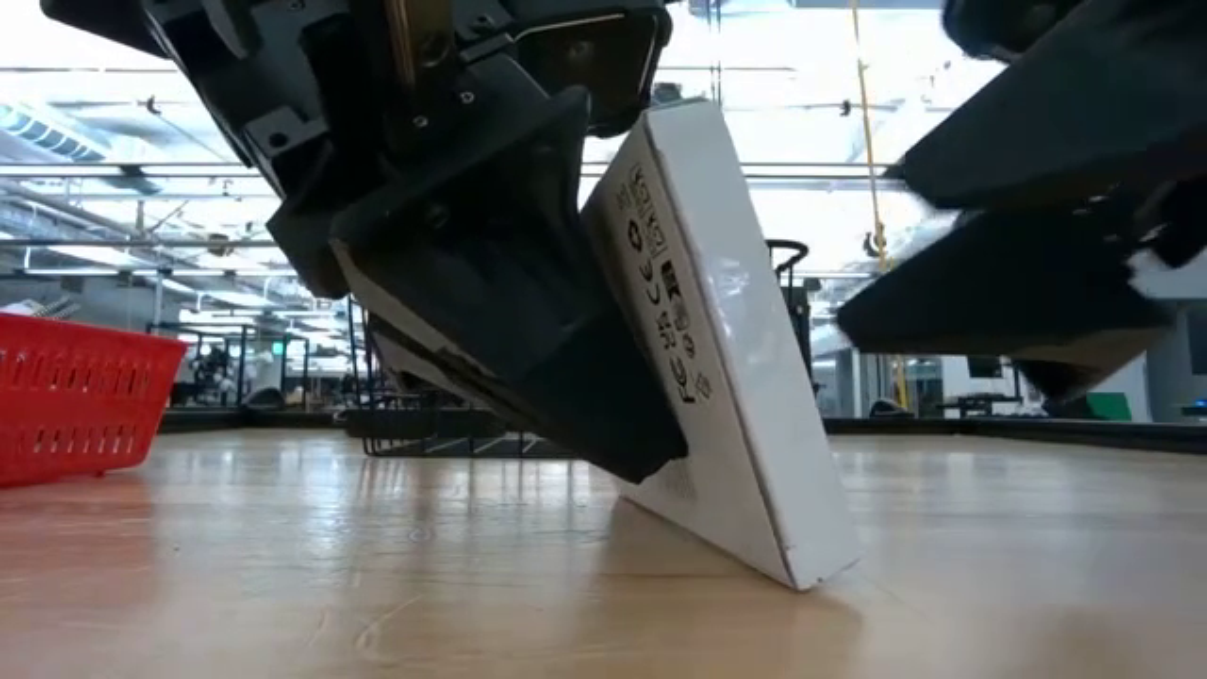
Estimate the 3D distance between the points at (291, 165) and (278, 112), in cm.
1.0
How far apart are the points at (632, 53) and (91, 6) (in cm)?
15.5
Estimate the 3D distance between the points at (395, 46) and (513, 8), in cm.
5.4
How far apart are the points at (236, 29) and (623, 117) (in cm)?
13.2
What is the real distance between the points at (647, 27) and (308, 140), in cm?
9.1
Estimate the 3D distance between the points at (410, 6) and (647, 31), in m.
0.08
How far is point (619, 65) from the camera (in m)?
0.17
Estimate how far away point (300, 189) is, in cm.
13.3
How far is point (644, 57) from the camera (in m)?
0.17
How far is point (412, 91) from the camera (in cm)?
11.1
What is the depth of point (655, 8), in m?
0.15
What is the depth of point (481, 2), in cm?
13.6
